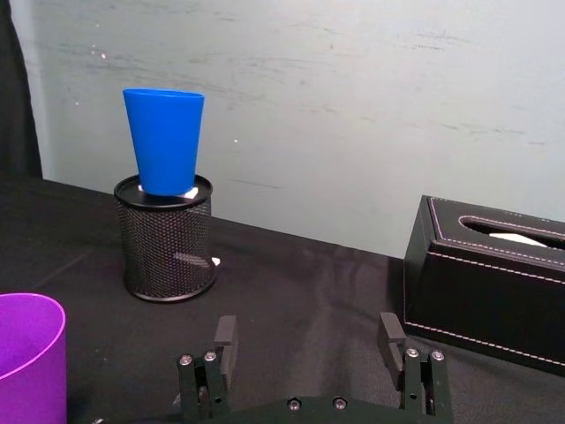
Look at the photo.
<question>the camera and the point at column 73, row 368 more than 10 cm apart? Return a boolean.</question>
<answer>true</answer>
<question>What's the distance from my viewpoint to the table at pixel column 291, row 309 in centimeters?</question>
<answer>32.4</answer>
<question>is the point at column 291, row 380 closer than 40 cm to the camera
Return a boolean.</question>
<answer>true</answer>
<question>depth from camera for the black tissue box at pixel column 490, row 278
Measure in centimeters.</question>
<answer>26.8</answer>
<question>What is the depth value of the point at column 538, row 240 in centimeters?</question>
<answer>32.5</answer>
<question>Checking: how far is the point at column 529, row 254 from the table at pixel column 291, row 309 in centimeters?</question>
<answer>20.0</answer>
